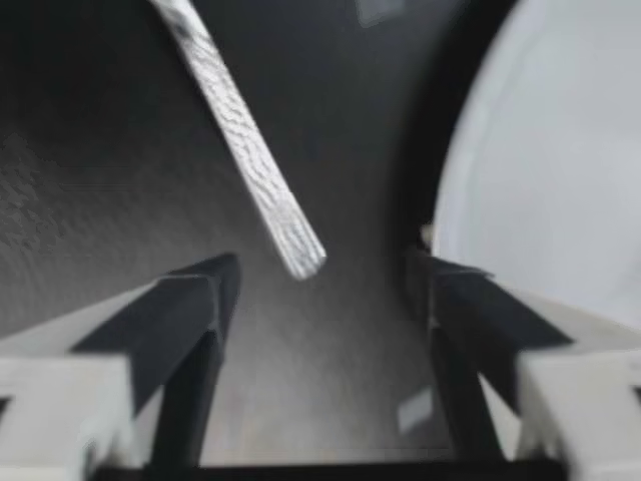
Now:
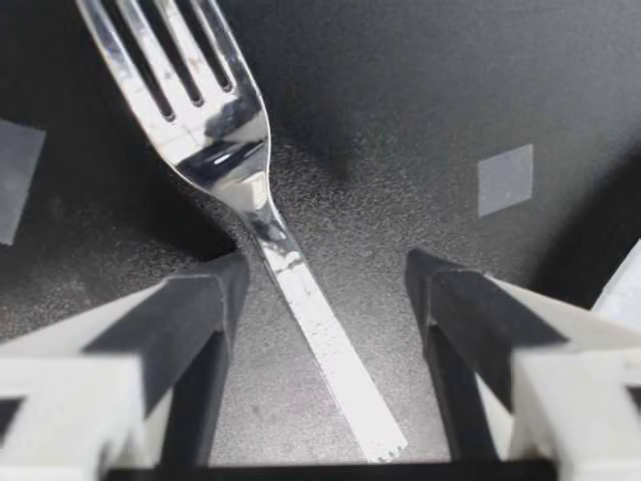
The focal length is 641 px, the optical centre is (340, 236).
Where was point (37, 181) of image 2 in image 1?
out of view
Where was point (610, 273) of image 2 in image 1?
[475, 81]
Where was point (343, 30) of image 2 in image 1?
out of view
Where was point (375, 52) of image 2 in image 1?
out of view
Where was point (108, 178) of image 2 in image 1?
out of view
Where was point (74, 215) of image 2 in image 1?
out of view
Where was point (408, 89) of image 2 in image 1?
out of view
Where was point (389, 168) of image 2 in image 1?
out of view
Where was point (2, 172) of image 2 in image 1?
out of view
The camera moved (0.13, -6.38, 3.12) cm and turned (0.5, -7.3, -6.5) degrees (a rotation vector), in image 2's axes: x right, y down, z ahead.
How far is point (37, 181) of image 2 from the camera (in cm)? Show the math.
Same point in image 1: out of view, so can't triangulate
Estimated depth ≈ 13.8 cm
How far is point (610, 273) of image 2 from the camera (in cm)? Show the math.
Same point in image 1: (475, 81)
Lens distortion: small
Without the rotation = (475, 81) rotated by (-0.5, 7.3, 6.5) degrees = (580, 103)
Shift in y = 103 - 273 = -170 px
Pixels from centre = 103 - 236 = -133 px
Depth = (focal length · move down - pixels from centre · move ahead) / shift = (641 · (-6.38) - (-133) · 3.12) / (-170) = (-4089.58 - (-414.96)) / (-170) = -3674.62 / (-170) = 21.6 cm
